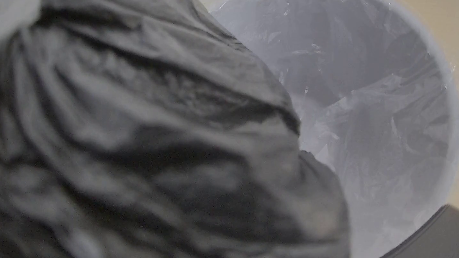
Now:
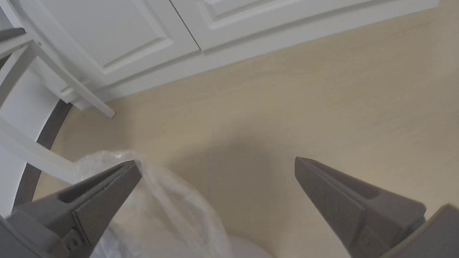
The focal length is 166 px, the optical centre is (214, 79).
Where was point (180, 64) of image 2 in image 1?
out of view
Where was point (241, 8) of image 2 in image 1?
out of view
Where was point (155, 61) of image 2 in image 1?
out of view
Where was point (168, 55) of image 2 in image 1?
out of view
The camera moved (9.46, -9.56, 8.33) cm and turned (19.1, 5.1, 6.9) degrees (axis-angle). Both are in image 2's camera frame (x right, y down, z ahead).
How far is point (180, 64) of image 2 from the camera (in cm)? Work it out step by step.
In image 1: out of view, so can't triangulate
Depth by eye ≈ 47.6 cm
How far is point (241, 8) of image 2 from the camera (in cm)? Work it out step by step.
In image 1: out of view, so can't triangulate
Depth by eye ≈ 34.1 cm
